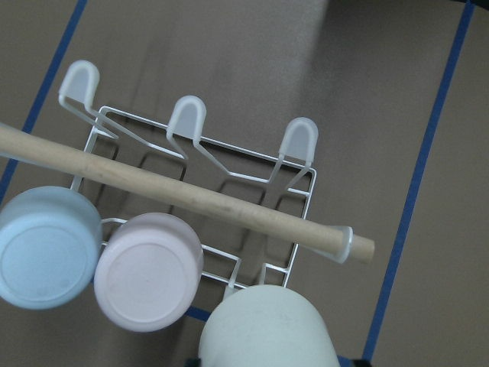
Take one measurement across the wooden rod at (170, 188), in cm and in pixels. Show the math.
Physical size ≈ 1.3 cm
Opposite edges: (166, 203), (173, 179)
Size in the image = √((173 - 166)² + (203 - 179)²) = 25 px
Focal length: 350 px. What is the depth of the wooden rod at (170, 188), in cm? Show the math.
Depth = focal length · physical size / size in the image = 350 · 1.3 / 25 = 18.2 cm
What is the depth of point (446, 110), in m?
0.376
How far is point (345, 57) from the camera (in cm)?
38.1
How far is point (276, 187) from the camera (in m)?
0.363
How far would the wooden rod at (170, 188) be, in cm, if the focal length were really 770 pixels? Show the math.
Depth = focal length · physical size / size in the image = 770 · 1.3 / 25 = 40.0 cm
